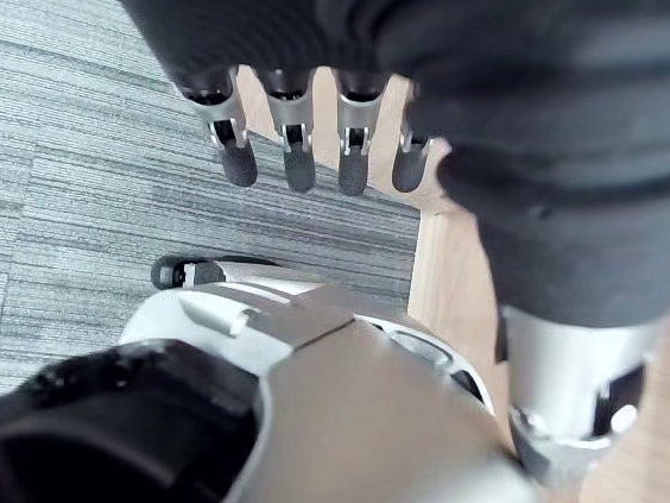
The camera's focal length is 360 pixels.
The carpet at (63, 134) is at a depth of 51.1cm.
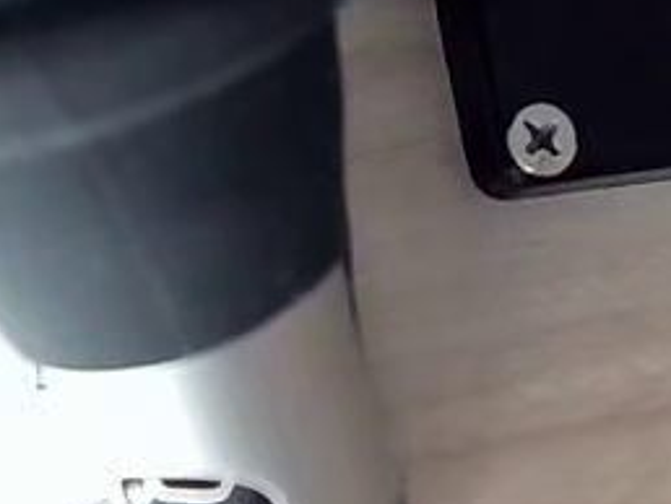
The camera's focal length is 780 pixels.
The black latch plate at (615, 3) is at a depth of 10.2cm.
